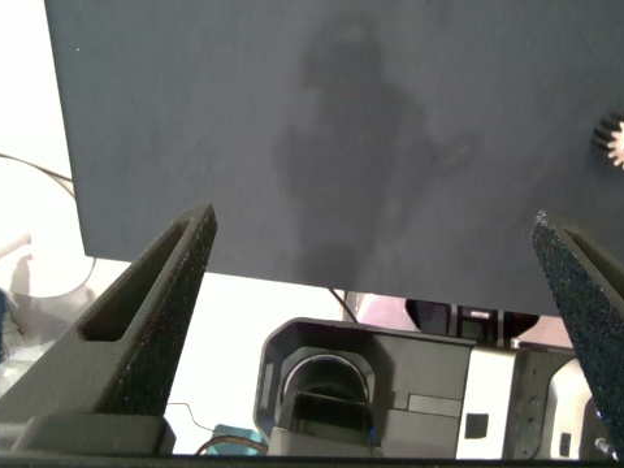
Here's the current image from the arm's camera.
Query: Is the spot at pixel (577, 446) or the spot at pixel (540, 148) the nearer one?
Result: The spot at pixel (540, 148).
Query: So how far away from us is the spot at pixel (108, 109) in this picture? A rough figure will do.
Result: Roughly 35 cm.
Query: distance camera the spot at pixel (390, 50)
A rough figure will do.
Result: Roughly 31 cm.
Query: How much distance lies between the spot at pixel (261, 423) and the spot at pixel (540, 148), point to point? A rough figure will do.
Result: Roughly 39 cm.
Query: What distance is there between the spot at pixel (390, 50) and the spot at pixel (577, 446)? A rough figure will do.
Result: Roughly 48 cm.
Query: From the camera, how far is the spot at pixel (261, 423)? A rough figure will do.
Result: Roughly 47 cm.
